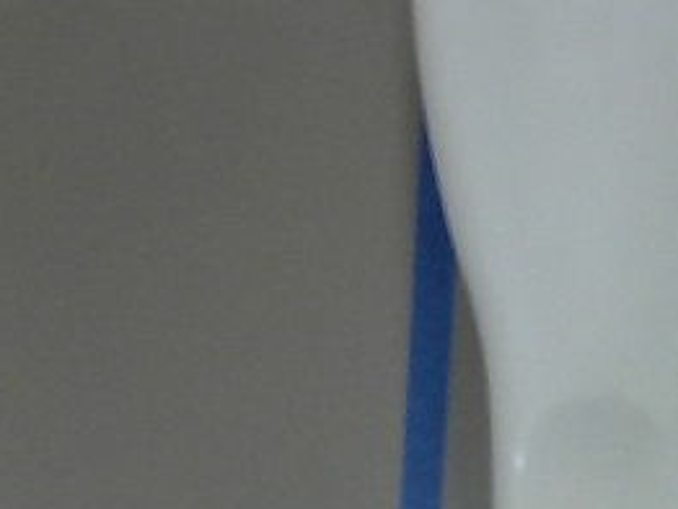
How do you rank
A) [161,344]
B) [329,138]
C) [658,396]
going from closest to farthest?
[658,396] < [329,138] < [161,344]

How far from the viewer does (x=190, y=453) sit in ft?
1.008

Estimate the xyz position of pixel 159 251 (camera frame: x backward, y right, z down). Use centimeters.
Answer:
(-29.9, -4.3, -0.1)

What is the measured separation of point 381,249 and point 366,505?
0.064 metres

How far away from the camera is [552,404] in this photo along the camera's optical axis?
5.66 inches

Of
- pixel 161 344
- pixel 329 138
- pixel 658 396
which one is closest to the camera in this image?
pixel 658 396

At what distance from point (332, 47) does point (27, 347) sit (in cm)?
11.1

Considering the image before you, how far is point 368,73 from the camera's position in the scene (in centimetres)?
27.6

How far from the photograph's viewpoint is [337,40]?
0.277 metres

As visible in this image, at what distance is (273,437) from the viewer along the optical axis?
0.300 m

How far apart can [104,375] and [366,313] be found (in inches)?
2.76

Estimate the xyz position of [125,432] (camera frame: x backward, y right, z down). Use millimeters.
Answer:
(-311, -53, 44)

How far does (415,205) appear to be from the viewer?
0.279m

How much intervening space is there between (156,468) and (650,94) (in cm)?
20.4

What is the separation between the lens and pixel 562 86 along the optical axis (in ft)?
0.458

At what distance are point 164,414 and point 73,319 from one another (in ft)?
0.108

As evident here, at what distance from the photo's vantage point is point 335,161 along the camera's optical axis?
0.926 feet

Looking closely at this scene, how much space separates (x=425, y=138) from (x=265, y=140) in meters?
0.039

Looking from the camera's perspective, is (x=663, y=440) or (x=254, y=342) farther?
(x=254, y=342)

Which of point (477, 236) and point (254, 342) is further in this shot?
point (254, 342)

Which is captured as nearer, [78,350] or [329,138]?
[329,138]

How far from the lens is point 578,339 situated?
143 mm

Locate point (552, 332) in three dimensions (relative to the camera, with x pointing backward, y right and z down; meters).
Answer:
(-0.143, 0.026, 0.009)
